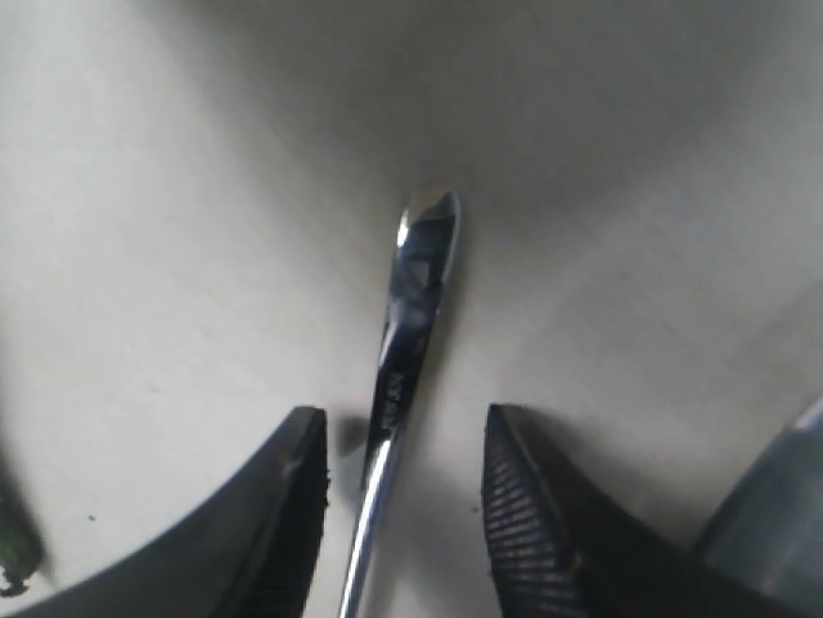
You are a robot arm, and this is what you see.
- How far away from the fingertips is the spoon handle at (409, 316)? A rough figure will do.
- Roughly 0.03 m
